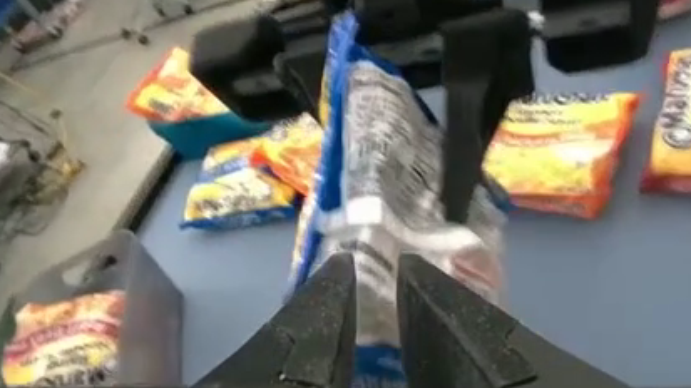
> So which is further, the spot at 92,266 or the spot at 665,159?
the spot at 92,266
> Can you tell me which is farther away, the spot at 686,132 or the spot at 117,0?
the spot at 117,0
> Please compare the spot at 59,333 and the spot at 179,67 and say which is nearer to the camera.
the spot at 59,333
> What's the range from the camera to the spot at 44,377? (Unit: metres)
0.419 m
